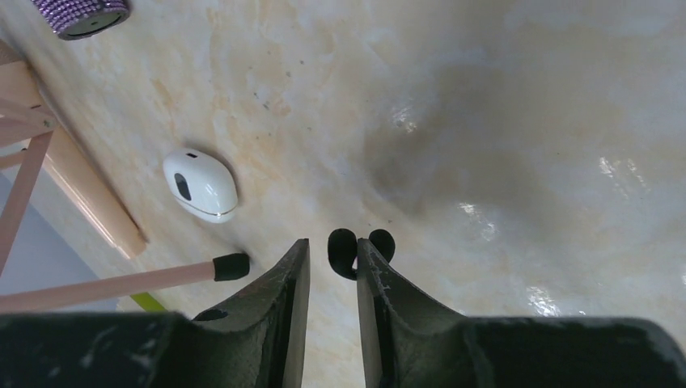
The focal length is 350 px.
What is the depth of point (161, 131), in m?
0.240
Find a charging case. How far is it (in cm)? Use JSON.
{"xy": [201, 183], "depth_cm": 20.4}
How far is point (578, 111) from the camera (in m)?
0.099
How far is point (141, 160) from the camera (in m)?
0.284
